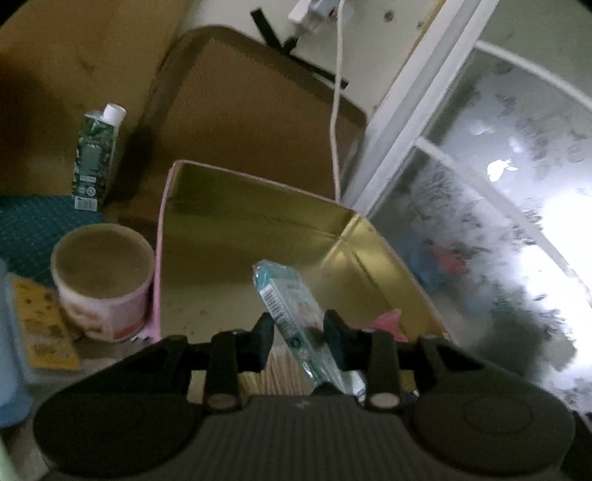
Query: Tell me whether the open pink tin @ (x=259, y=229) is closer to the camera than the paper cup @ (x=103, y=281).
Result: No
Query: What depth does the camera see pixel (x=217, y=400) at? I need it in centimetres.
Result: Looks like 5.7 centimetres.
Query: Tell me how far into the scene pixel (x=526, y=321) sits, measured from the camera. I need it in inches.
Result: Somewhere near 12.3 inches.
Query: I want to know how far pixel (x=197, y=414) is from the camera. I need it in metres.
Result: It's about 0.049 metres away.
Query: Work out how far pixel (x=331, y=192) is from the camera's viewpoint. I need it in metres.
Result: Approximately 0.470 metres.
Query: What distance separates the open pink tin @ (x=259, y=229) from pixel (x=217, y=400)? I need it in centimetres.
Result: They're about 33.1 centimetres apart.
